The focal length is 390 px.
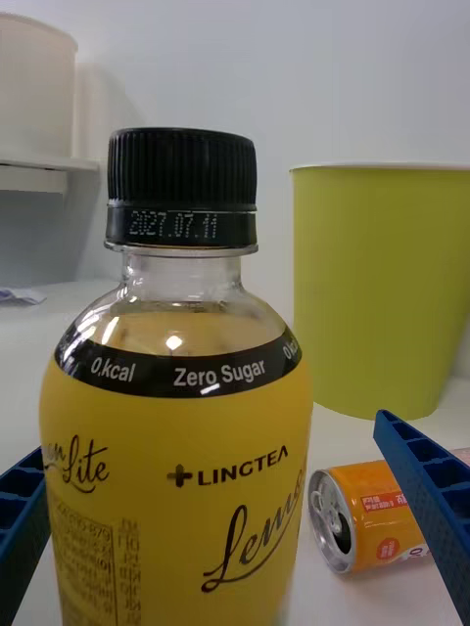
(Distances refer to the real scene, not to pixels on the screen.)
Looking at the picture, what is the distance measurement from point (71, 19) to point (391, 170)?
880mm

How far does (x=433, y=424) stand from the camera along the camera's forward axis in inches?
14.36

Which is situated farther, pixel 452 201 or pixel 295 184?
pixel 295 184

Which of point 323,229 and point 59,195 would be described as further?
point 59,195

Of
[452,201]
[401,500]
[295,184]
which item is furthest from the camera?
[295,184]

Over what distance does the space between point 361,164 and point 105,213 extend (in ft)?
2.34

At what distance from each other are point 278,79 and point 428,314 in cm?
42.0

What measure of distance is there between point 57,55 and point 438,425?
0.91 m

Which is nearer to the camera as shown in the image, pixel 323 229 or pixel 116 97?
pixel 323 229

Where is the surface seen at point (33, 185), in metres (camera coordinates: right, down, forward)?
(-0.448, -0.289, 0.854)

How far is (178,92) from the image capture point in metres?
0.68

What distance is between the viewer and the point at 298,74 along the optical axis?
53.2cm

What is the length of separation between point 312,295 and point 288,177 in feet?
0.90

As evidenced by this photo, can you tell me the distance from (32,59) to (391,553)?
92.4 centimetres

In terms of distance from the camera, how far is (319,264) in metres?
0.35

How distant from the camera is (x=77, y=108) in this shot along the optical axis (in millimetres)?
867

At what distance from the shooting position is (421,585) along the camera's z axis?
20.6cm

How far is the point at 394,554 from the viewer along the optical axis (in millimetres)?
196

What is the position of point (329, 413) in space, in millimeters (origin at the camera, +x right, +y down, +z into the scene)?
(94, 98, 378)

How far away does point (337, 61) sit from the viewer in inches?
19.48

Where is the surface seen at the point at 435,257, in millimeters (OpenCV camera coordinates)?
(165, -46, 313)

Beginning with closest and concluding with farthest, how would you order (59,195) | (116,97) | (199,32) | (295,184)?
(295,184) < (199,32) < (116,97) < (59,195)

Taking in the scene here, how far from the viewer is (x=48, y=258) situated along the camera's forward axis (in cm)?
101.0
